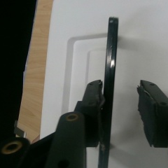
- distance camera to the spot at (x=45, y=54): 41.7 cm
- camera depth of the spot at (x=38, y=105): 42.4 cm
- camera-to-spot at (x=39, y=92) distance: 42.4 cm
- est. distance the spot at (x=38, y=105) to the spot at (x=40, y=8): 26.4 cm
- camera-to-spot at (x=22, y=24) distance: 48.6 cm
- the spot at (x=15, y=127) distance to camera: 48.2 cm
